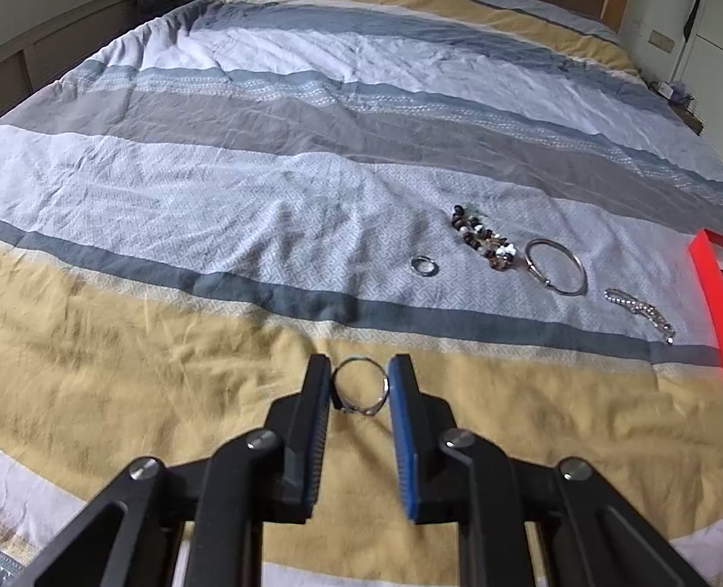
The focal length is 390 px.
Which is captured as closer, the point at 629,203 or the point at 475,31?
the point at 629,203

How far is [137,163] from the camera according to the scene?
1.211 ft

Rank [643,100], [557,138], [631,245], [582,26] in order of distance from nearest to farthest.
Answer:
1. [631,245]
2. [557,138]
3. [643,100]
4. [582,26]

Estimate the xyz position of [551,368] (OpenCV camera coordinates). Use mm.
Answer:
(143, 58, 264)

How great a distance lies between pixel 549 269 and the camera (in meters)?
0.330

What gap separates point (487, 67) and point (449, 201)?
1.822 feet

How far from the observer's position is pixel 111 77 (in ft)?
1.728

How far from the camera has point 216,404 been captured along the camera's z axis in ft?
0.733

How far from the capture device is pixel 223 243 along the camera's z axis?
30.7 cm

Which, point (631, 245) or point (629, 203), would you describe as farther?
point (629, 203)

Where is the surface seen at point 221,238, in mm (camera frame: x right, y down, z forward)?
(-118, -45, 310)

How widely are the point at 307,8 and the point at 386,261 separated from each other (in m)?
1.052

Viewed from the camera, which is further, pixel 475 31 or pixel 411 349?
pixel 475 31

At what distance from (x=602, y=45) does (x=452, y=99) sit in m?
1.109

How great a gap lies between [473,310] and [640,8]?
6.892 feet

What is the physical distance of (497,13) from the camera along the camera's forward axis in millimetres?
1043

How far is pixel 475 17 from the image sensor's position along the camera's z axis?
3.356 ft

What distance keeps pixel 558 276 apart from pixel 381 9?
3.577ft

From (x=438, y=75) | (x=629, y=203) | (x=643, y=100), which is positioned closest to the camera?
(x=629, y=203)

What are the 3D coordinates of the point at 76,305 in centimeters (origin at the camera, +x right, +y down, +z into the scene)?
(-22.4, 1.4, 24.5)

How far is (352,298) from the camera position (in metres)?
0.287

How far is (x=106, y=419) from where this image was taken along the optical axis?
0.205m

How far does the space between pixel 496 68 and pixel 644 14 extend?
150.1cm
